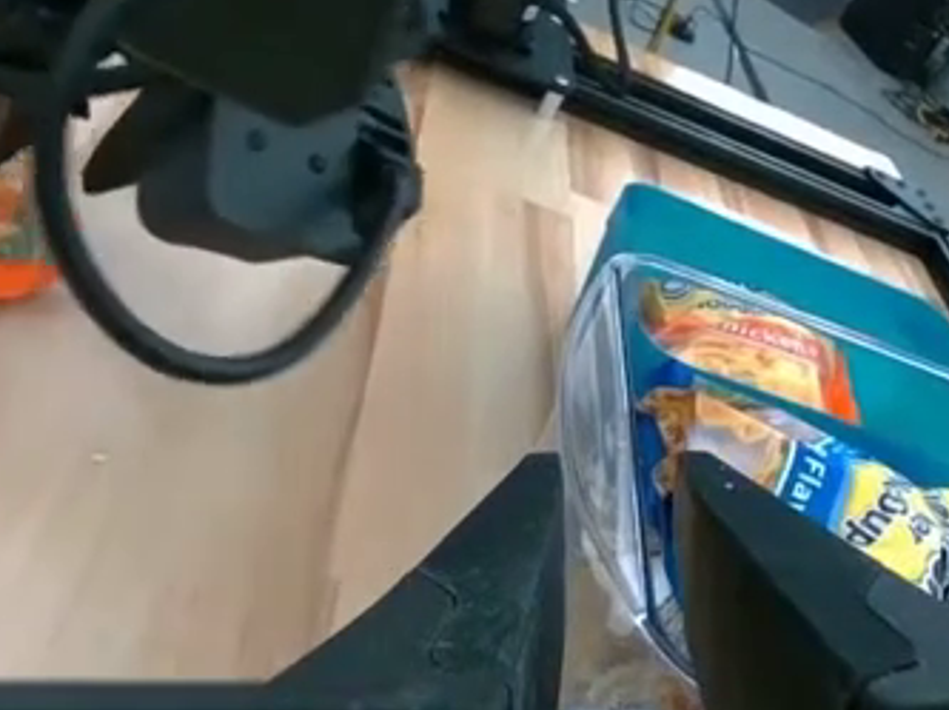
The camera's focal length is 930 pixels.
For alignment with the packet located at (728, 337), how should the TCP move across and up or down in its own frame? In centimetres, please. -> right: 4.9, down: 5.2
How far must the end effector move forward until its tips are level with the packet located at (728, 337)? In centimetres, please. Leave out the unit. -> 18.1
